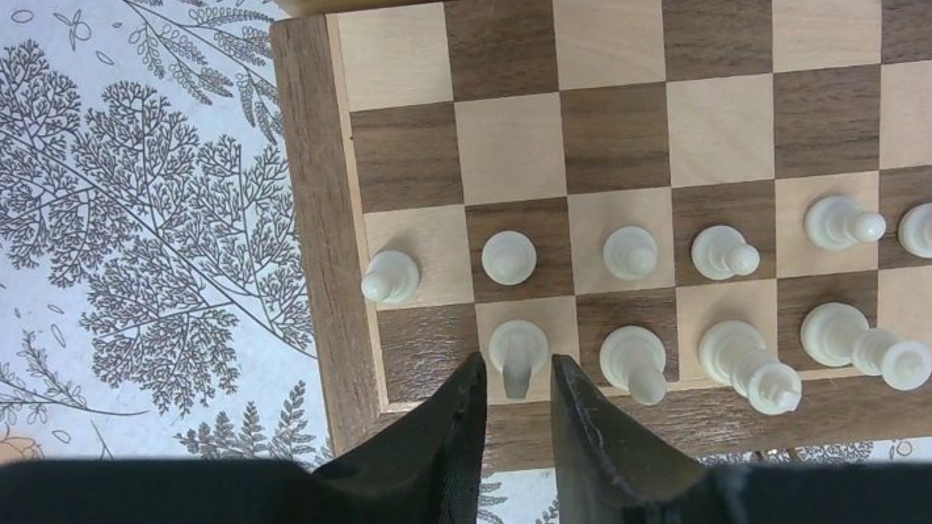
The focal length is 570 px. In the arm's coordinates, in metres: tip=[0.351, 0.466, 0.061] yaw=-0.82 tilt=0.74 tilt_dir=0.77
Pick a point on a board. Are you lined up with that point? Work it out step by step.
Board: pixel (670, 105)
Where the gripper would land if lowered vertically: (521, 347)
Gap right in the image ~ 0.043 m
Gap up in the image ~ 0.069 m
Image right, in the arm's axes = (cos(yaw), sin(yaw)) = (cos(-0.82), sin(-0.82)) = (0.682, -0.731)
Image up, in the arm's axes = (-sin(yaw), cos(yaw)) = (0.731, 0.682)
Move = gap right * image right + gap up * image up = 0.043 * (0.682, -0.731) + 0.069 * (0.731, 0.682) = (0.080, 0.016) m
Target = tip + move = (0.351, 0.466) + (0.080, 0.016) = (0.431, 0.482) m
Length of the move = sqrt(0.080**2 + 0.016**2) = 0.082 m
Lined up (within 0.02 m)? 0.082 >= 0.02, so no
